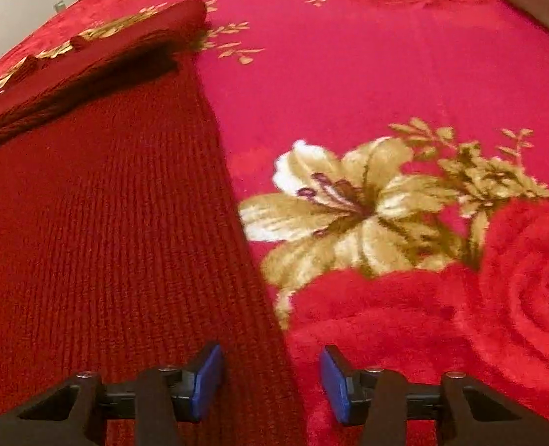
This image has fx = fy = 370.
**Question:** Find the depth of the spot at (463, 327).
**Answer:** 0.161 metres

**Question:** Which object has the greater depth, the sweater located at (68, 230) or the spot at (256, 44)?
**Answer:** the spot at (256, 44)

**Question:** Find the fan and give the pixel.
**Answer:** not found

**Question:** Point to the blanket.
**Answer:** (424, 58)

